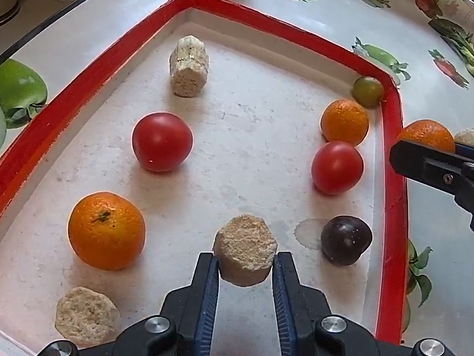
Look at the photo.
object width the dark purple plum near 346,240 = 2.8 centimetres
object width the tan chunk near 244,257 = 2.3 centimetres
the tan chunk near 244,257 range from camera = 11.6 centimetres
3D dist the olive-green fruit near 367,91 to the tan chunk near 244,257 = 20.5 centimetres
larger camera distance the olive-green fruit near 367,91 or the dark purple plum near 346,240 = the olive-green fruit
